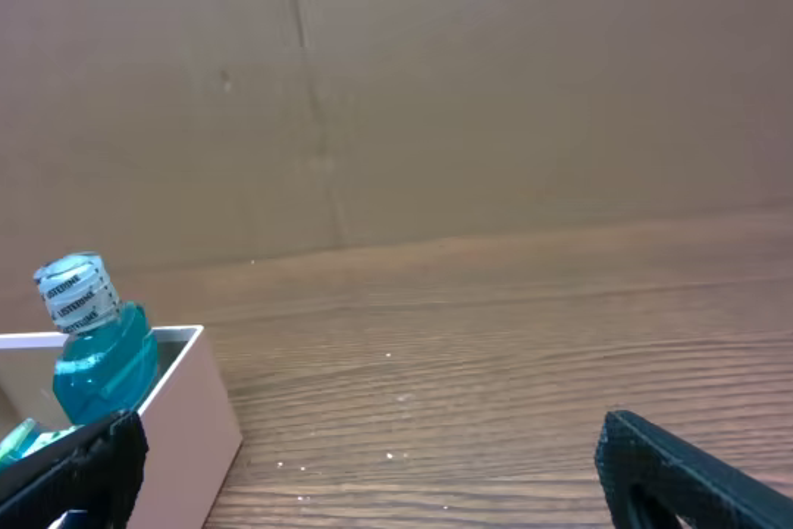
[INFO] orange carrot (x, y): Orange carrot not visible.
